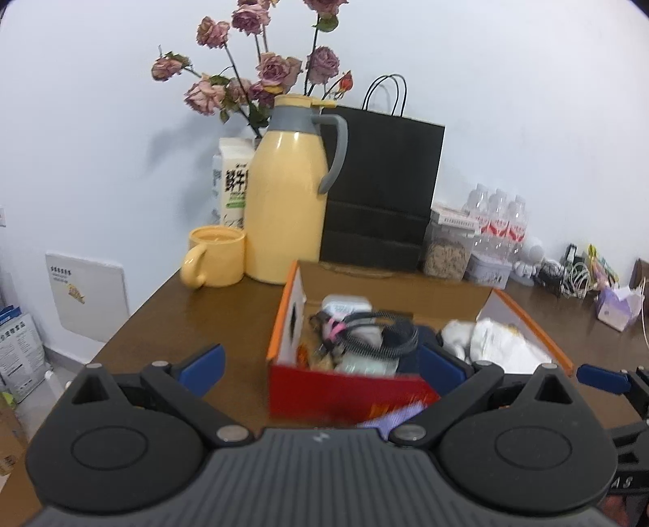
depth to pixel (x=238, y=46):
57.0 cm
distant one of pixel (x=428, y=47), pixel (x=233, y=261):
pixel (x=428, y=47)
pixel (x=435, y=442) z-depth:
5.9 cm
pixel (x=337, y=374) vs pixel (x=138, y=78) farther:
pixel (x=138, y=78)
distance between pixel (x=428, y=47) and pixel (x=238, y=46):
46.5 cm
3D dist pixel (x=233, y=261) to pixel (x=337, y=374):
31.0 cm
